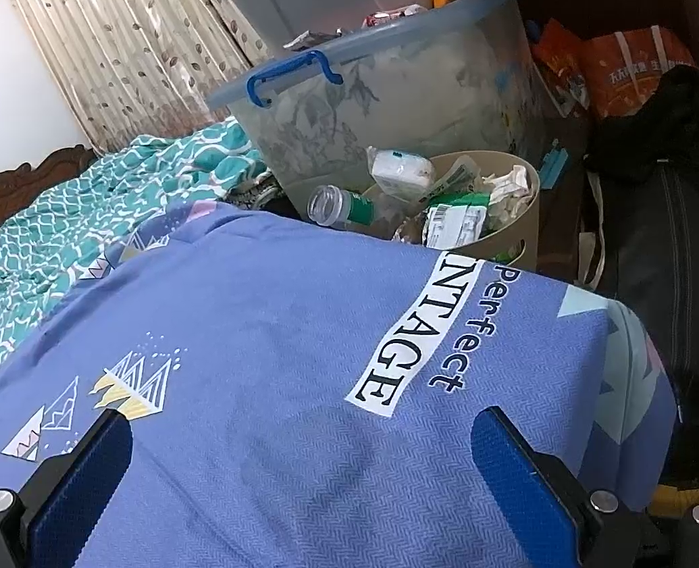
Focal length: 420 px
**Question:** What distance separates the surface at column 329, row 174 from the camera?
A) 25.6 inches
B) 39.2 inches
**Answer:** A

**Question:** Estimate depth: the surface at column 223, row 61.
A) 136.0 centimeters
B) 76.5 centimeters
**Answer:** A

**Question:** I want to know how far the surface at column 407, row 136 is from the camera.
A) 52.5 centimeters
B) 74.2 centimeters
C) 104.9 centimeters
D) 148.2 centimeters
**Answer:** A

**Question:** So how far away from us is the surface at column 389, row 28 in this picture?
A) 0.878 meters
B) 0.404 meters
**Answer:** B

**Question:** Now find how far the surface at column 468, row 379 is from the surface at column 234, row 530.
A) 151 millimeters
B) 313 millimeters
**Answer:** A

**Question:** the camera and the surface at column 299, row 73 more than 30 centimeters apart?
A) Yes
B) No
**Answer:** A

